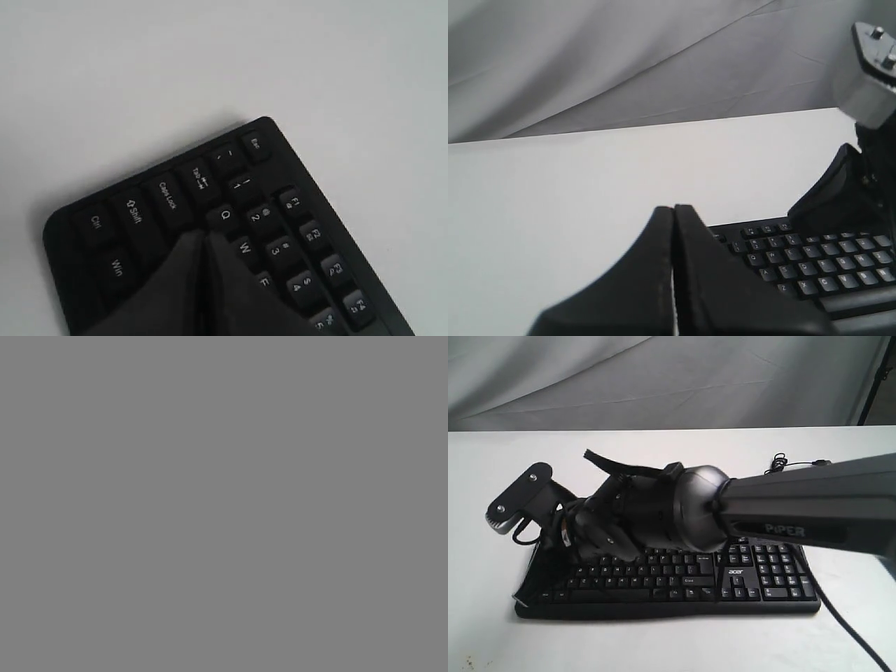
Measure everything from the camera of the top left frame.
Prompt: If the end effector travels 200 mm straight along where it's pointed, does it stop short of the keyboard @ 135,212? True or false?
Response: False

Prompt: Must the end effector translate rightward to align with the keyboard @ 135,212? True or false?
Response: False

